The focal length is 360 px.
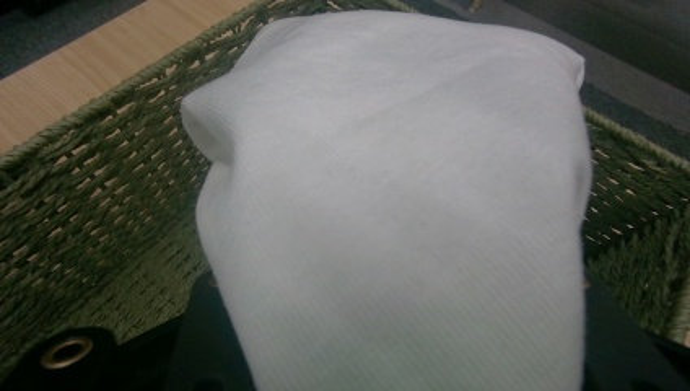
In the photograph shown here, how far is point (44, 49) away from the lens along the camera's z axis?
112.9cm

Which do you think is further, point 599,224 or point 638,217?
point 599,224

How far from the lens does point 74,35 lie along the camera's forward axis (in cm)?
116.5

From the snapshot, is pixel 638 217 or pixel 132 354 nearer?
pixel 132 354

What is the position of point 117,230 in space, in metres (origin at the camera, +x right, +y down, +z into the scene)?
(-0.140, 0.022, 0.218)

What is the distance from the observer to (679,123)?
45.62 inches

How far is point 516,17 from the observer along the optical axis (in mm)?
1368

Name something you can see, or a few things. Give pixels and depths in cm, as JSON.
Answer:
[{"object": "cloth", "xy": [391, 202], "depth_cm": 6.2}]

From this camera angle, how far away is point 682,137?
1.130 metres

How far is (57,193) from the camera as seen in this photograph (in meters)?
0.173

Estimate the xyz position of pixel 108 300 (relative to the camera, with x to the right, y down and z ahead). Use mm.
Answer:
(-156, 70, 232)

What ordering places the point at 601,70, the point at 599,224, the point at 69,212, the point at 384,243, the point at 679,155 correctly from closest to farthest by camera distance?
1. the point at 384,243
2. the point at 69,212
3. the point at 599,224
4. the point at 679,155
5. the point at 601,70

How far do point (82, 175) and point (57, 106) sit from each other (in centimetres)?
19.1

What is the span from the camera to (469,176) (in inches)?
2.40

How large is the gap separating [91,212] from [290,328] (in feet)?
0.619

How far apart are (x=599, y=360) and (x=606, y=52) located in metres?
1.648

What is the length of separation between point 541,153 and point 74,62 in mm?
416

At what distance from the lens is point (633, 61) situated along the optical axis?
1288 millimetres
